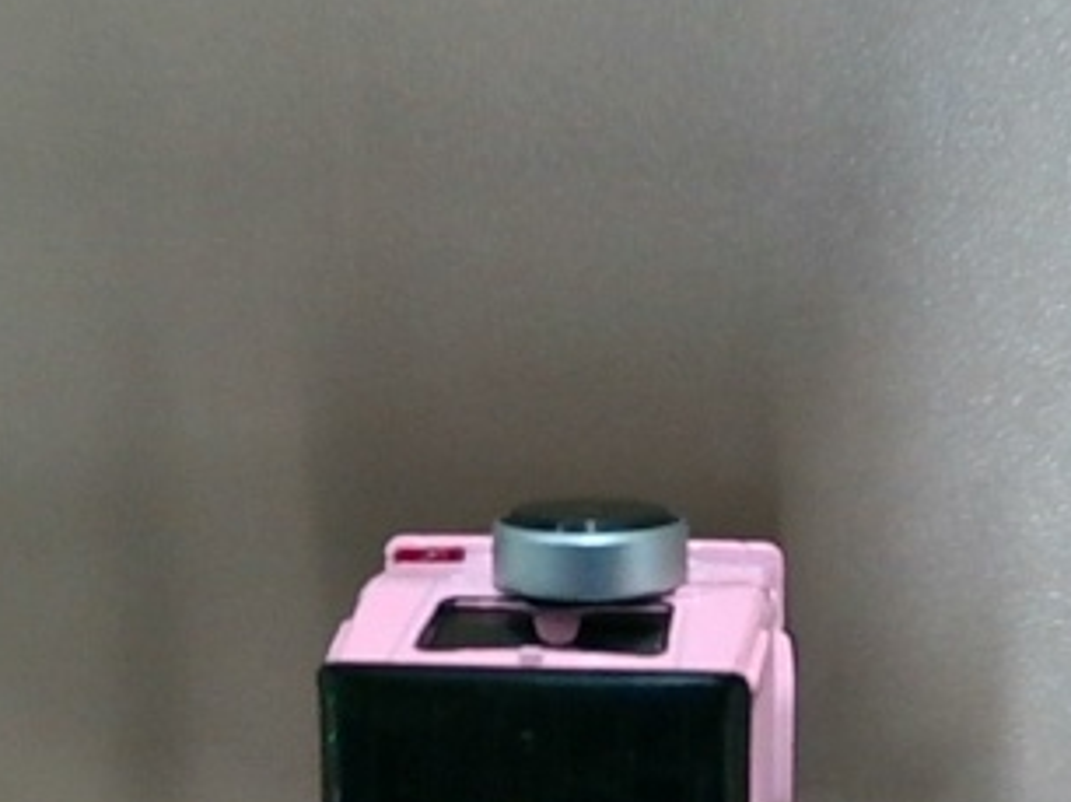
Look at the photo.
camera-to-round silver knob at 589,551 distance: 14 cm
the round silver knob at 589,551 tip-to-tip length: 2 cm
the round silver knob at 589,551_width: 1 cm
